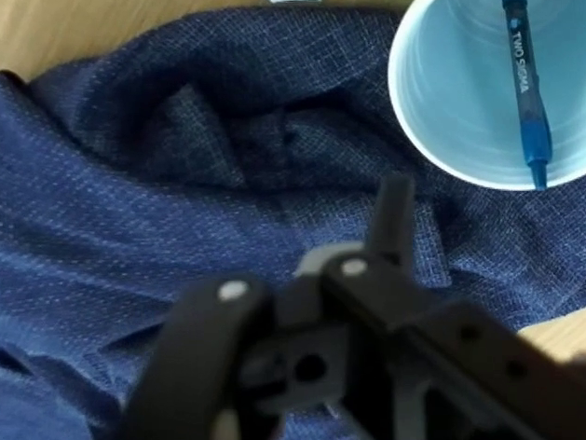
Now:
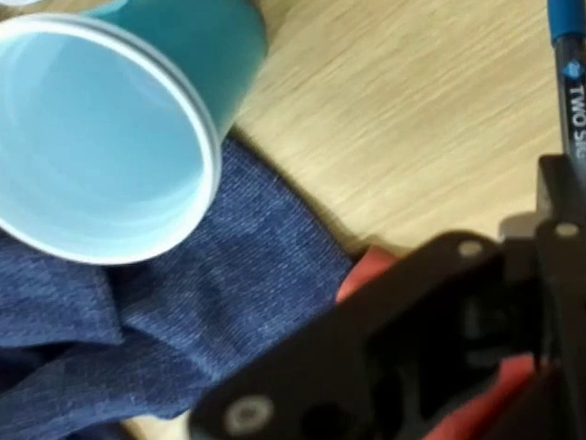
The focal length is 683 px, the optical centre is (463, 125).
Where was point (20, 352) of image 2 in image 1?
hidden
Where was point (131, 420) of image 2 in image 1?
hidden
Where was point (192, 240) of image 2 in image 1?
hidden
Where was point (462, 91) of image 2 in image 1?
out of view
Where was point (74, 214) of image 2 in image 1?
[490, 158]
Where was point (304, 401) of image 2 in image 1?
on the gripper
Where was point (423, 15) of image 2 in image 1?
out of view
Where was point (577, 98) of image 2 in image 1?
moved
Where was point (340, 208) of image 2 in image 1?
out of view
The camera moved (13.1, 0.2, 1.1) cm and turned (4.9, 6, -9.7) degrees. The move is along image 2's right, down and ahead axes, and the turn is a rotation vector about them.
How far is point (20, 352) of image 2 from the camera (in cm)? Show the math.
In image 1: hidden, so can't triangulate
Depth by eye ≈ 42.6 cm
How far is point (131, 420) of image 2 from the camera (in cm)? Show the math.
In image 1: hidden, so can't triangulate
Depth by eye ≈ 48.8 cm
